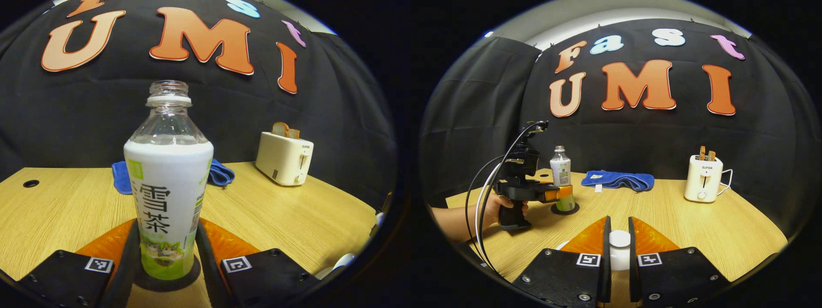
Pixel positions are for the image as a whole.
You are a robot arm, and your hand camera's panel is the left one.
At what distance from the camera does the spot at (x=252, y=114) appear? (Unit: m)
0.531
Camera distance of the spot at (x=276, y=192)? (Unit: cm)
38.8
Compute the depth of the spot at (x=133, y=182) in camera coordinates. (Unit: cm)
8.4
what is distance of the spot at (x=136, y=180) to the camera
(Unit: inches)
3.2
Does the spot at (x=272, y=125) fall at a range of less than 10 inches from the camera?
No
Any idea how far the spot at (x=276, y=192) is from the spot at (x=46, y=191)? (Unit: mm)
603
